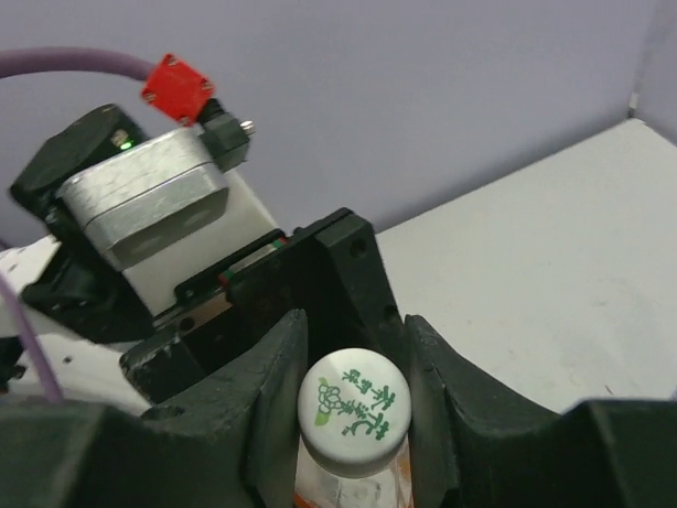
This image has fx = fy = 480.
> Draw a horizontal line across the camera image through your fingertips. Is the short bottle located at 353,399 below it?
Yes.
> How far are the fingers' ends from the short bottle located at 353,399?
That's about 35 mm.
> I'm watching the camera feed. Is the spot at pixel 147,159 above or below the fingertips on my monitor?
In the image, the spot at pixel 147,159 is above the fingertips.
